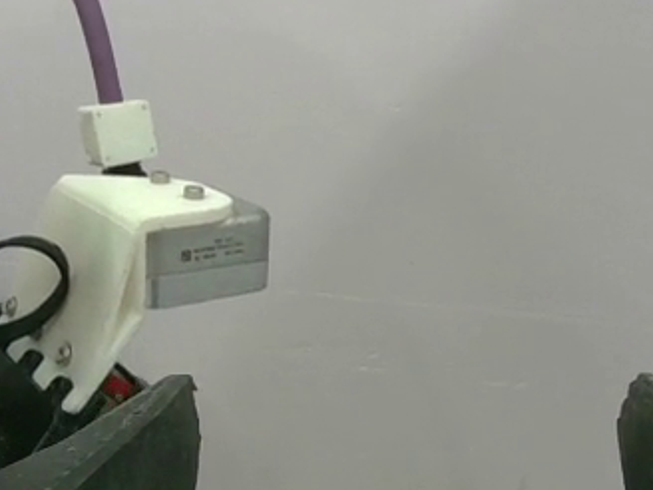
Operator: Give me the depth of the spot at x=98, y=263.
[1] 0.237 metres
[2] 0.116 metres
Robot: 1
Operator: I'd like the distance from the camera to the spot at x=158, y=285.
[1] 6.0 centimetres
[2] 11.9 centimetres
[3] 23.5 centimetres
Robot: 3
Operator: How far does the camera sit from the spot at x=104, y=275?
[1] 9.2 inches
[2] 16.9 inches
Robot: 1
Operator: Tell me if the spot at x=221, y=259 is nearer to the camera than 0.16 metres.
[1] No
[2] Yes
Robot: 1
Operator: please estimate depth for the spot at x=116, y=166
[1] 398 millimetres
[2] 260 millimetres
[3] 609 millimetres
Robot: 2
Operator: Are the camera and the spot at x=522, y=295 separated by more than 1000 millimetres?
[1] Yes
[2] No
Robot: 2
